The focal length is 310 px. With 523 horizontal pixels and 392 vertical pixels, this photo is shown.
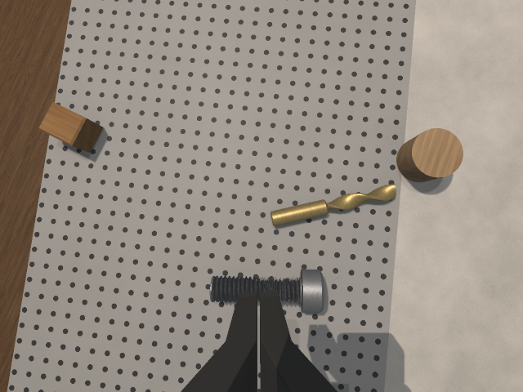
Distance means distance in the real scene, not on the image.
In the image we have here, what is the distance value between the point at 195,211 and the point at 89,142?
0.104m

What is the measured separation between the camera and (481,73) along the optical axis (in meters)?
0.254

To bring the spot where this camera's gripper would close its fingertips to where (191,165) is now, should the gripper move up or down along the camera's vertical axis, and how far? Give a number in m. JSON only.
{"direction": "up", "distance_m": 0.065}

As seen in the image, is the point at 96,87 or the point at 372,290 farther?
the point at 96,87

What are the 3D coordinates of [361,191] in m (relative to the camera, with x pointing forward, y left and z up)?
(0.251, -0.081, 0.004)

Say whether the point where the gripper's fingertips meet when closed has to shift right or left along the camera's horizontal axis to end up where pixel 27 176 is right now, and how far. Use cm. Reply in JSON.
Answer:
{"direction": "left", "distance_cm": 74.3}

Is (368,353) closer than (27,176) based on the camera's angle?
Yes

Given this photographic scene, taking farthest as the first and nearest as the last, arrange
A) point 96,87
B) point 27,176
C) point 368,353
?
point 27,176, point 96,87, point 368,353

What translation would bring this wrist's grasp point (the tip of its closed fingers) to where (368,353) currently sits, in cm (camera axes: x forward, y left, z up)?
(14.0, -8.4, -8.2)

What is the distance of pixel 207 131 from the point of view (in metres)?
0.261

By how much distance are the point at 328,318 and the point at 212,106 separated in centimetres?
19.7

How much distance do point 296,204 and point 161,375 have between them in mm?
174

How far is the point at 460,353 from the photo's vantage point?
238 millimetres

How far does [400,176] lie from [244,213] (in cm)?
12.9

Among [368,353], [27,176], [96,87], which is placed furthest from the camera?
[27,176]

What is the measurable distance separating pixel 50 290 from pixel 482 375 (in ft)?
1.141

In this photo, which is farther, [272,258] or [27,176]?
[27,176]

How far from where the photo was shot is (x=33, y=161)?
99.2 centimetres

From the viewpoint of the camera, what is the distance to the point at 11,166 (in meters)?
0.994

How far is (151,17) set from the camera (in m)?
0.272

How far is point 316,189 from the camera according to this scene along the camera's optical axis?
0.830 ft

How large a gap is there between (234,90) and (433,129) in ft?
0.516

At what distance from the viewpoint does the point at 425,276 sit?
24.4cm

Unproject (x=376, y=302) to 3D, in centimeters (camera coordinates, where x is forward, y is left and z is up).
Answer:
(24.4, -9.0, -8.3)

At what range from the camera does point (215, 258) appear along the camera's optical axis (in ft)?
0.829

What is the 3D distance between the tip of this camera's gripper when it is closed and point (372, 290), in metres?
0.172

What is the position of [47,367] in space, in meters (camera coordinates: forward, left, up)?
(0.253, 0.174, -0.140)
